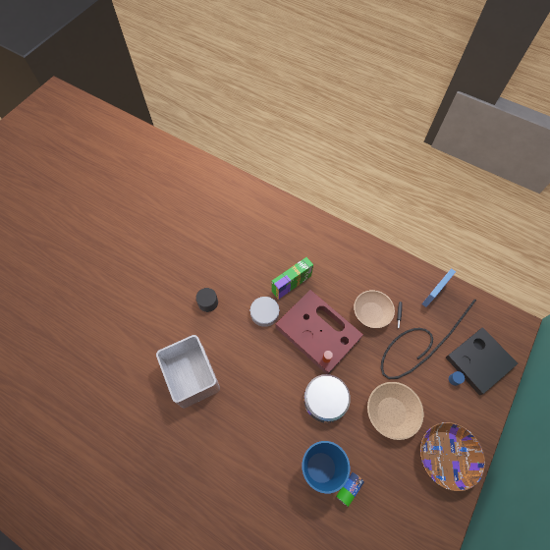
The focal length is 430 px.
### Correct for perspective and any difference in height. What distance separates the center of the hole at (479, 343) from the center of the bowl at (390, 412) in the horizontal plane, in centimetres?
22.8 cm

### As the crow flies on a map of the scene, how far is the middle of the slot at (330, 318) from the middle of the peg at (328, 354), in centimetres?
8.5 cm

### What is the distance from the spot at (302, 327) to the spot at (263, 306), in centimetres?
9.1 cm

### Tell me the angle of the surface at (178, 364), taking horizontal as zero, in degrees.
0°

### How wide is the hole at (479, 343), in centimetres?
2.4 cm

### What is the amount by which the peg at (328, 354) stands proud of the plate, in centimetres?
3.0 cm

